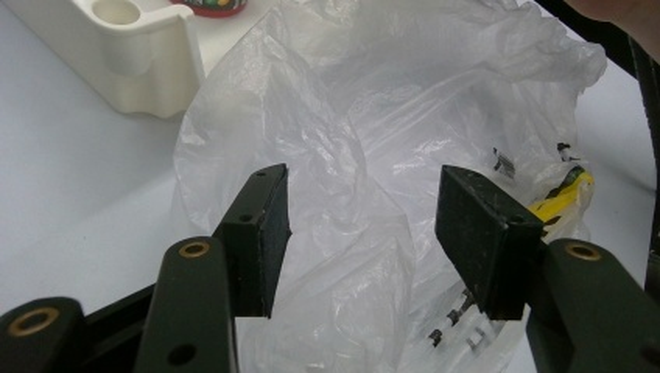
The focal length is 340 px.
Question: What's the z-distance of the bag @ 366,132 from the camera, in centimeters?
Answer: 24.8 cm

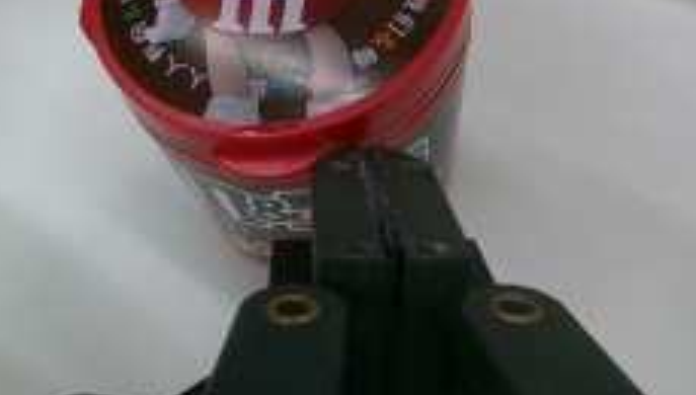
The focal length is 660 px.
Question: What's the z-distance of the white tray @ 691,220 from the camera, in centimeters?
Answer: 16.0 cm

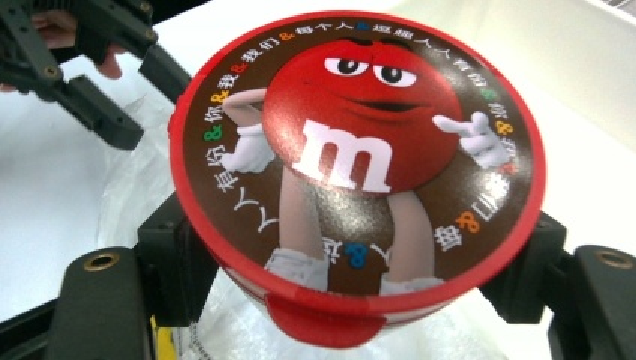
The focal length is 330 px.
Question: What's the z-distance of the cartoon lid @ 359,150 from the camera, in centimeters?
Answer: 6.9 cm

